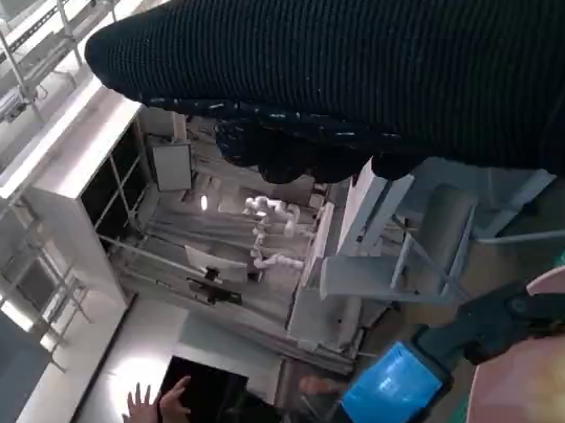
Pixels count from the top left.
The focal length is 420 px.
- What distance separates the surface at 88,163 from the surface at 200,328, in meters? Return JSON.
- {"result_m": 2.08}
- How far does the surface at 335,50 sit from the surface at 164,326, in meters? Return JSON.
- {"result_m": 4.56}
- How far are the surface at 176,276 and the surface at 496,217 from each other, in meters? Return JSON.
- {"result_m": 3.23}
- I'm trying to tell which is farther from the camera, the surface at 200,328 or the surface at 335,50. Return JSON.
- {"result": "surface at 200,328"}
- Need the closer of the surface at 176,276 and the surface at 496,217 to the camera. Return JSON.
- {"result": "surface at 496,217"}
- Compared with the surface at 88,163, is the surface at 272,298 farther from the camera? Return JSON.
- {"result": true}
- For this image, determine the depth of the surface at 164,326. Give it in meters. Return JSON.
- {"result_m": 4.31}
